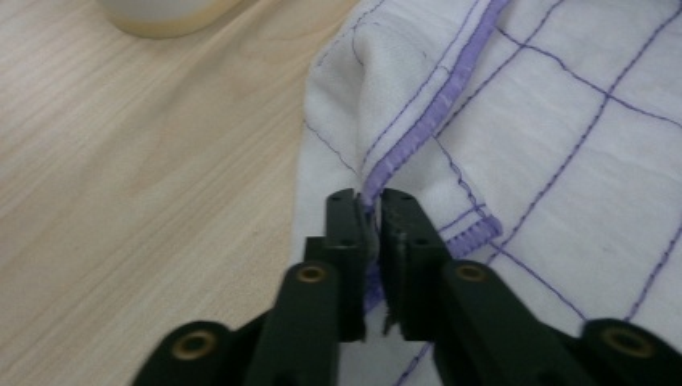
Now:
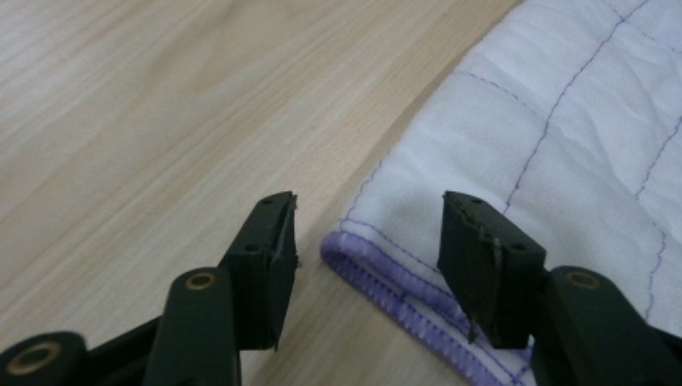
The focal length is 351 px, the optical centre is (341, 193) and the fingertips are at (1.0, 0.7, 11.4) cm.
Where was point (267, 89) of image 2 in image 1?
[208, 188]
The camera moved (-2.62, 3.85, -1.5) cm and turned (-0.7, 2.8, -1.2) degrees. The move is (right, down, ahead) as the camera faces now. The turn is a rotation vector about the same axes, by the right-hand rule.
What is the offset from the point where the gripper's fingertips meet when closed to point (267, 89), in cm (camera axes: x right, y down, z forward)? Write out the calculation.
Match in image 1: (208, 188)
Lens distortion: small
With the camera's turn undone = (208, 188) rotated by (0.7, -2.8, 1.2) degrees = (188, 181)
Disparity in y = 181 − 89 = 92 px
Pixels from centre = 181 − 193 = -12 px
Depth = (focal length × move down − pixels from centre × move ahead) ÷ disparity = (351 × 3.85 − (-12) × (-1.5)) ÷ 92 = (1351.35 − 18) ÷ 92 = 1333.35 ÷ 92 = 14.5 cm
Right of the camera = (x − centre x) × depth ÷ focal length = (267 − 341) × 14.5 ÷ 351 = -3.1 cm
Down from the camera = (y − centre y) × depth ÷ focal length = (89 − 193) × 14.5 ÷ 351 = -4.3 cm
From the fingertips = (right, down, depth) − fingertips = (-3.1, -4.3, 14.5) − (1.0, 0.7, 11.4) = (-4.1, -5.0, 3.1) cm
Would the fingertips close on that exact spot? no
